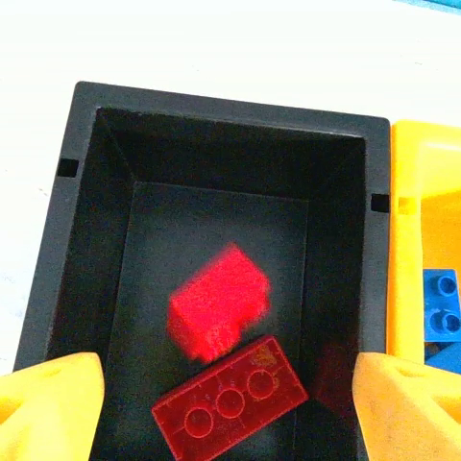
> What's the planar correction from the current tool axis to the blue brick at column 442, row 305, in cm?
Move 9.6 cm to the right and 3.0 cm down.
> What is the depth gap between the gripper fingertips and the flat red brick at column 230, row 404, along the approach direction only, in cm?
Roughly 4.4 cm ahead of the tips.
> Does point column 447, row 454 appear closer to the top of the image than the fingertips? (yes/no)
No.
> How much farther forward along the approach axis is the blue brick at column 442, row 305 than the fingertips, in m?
Approximately 0.067 m.
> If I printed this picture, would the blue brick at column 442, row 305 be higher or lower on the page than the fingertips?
The blue brick at column 442, row 305 is higher in the picture.
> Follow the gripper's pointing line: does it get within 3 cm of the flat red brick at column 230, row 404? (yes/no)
no
